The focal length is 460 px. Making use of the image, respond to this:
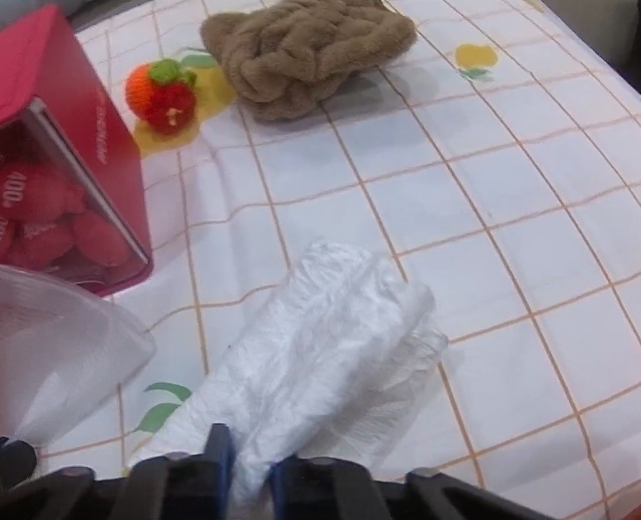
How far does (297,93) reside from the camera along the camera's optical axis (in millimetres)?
252

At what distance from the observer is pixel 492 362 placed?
0.185m

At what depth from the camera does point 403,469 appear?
0.540 ft

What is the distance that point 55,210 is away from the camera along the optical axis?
0.593 feet

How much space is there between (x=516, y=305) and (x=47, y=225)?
212 mm

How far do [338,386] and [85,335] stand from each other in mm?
127

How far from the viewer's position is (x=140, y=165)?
0.892ft

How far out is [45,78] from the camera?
155mm

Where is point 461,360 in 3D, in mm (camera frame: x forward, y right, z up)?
(187, 59, -40)

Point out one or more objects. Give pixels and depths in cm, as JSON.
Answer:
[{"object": "checked bedspread", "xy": [542, 231], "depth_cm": 21.7}]

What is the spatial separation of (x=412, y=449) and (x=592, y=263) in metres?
0.127

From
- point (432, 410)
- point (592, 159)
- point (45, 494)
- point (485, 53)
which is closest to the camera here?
point (45, 494)

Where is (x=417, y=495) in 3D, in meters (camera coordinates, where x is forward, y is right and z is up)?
(0.078, 0.019, -0.043)

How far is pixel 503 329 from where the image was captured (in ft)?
0.630

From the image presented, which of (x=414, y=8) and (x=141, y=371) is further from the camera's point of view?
(x=414, y=8)

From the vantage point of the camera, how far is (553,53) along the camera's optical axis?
295mm

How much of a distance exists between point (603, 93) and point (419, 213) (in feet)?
0.588
